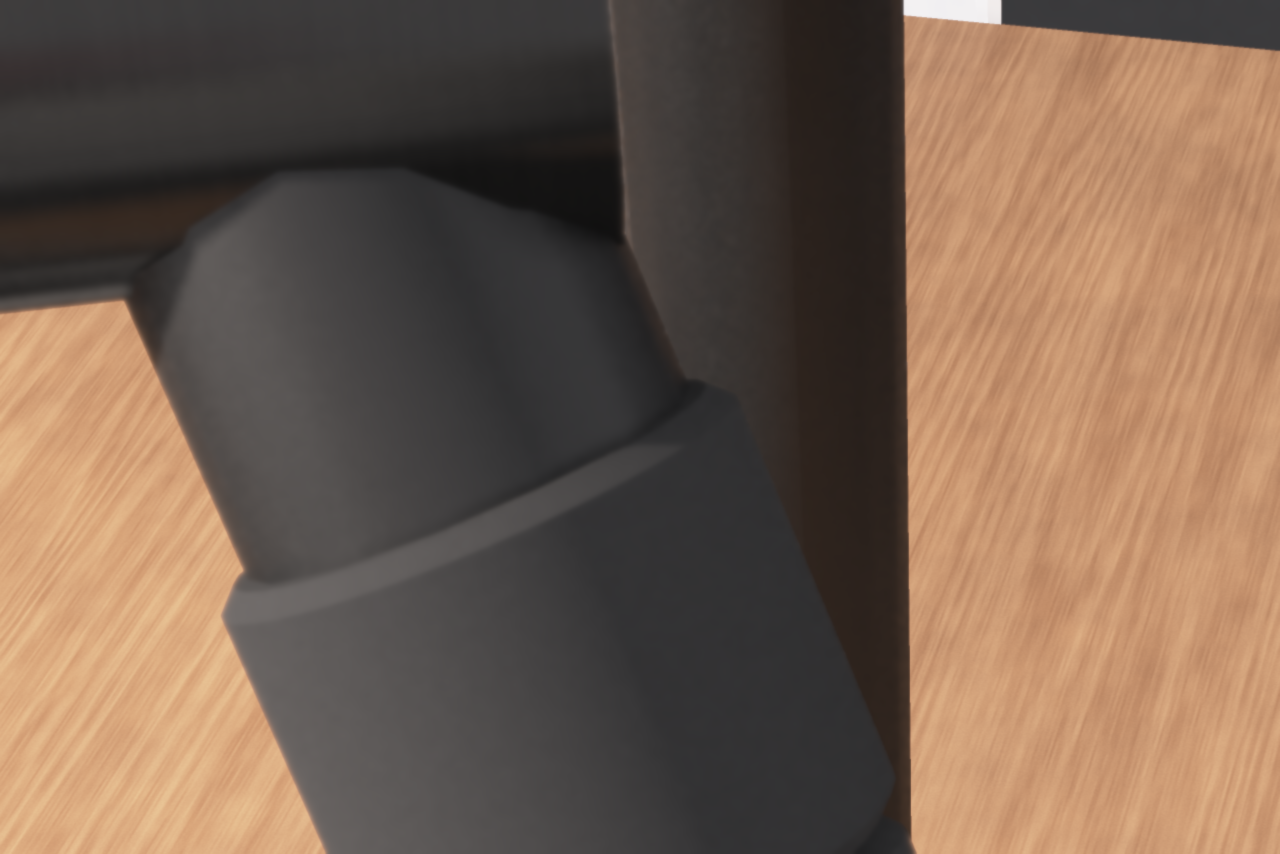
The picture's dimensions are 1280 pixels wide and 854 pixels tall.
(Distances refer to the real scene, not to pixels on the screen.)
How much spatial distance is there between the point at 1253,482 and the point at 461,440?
98.4 centimetres

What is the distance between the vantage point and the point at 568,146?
41.3 cm

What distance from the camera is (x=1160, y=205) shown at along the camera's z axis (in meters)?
1.53

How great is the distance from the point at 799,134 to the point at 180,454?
0.76 meters

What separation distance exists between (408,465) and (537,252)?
3.0 centimetres

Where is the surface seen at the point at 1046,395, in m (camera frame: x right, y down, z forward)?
(0.163, -0.013, 1.422)

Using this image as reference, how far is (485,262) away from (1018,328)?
41.67 inches

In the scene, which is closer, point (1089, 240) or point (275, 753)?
point (275, 753)

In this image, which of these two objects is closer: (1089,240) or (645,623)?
(645,623)

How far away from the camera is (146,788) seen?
1268mm

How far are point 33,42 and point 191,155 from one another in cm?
2.2

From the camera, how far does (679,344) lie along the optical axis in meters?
0.76

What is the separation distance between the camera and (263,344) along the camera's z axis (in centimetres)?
41.8

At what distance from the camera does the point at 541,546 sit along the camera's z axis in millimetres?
414

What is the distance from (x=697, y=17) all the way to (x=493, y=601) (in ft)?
0.97

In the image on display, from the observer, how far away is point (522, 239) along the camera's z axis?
1.379 feet

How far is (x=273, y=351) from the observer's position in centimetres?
41.8

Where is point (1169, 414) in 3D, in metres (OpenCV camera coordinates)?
(0.210, -0.005, 1.406)

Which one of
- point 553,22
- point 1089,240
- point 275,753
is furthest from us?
point 1089,240

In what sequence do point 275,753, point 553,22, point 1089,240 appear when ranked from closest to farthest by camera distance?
point 553,22 < point 275,753 < point 1089,240

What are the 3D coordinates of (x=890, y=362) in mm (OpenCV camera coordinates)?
(54, -14, 771)

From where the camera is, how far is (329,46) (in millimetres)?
403
